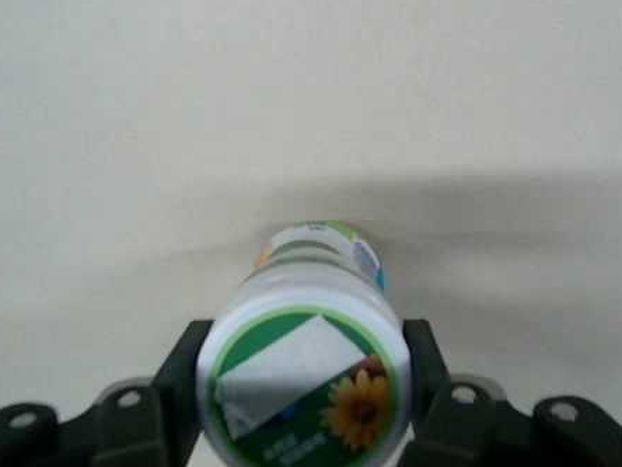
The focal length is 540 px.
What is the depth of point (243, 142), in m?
0.219
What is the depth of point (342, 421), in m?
0.129
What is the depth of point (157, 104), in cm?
21.8
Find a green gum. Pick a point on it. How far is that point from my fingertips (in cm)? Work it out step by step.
Where the fingertips would meet: pixel (311, 339), depth ≈ 15.5 cm
Green gum: pixel (306, 400), depth ≈ 12.9 cm
Ahead = object depth - fingertip depth = 12.9 - 15.5 = -2.6 cm
Right of the fingertips ≈ 0.0 cm
Down from the fingertips ≈ 0.6 cm
Straight-line distance = sqrt(ahead^2 + right^2 + down^2) = sqrt((-2.6)^2 + 0.0^2 + 0.6^2) = 2.7 cm
